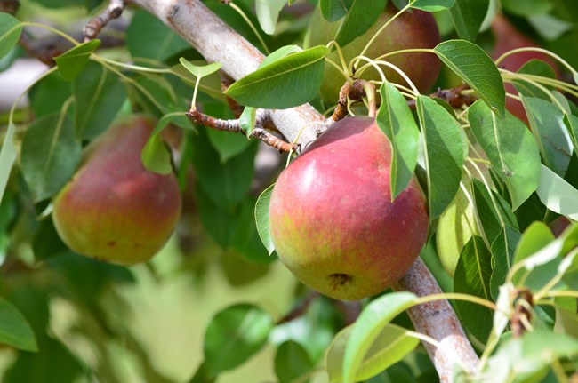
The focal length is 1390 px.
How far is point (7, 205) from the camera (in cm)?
99.8
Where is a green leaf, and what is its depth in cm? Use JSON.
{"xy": [441, 154], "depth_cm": 61.7}
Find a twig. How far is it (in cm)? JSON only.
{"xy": [238, 129], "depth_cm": 67.8}
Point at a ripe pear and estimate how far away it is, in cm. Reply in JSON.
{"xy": [347, 213], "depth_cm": 60.2}
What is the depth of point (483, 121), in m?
0.664
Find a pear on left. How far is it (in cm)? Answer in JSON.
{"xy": [118, 198], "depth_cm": 83.3}
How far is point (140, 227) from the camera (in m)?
0.836
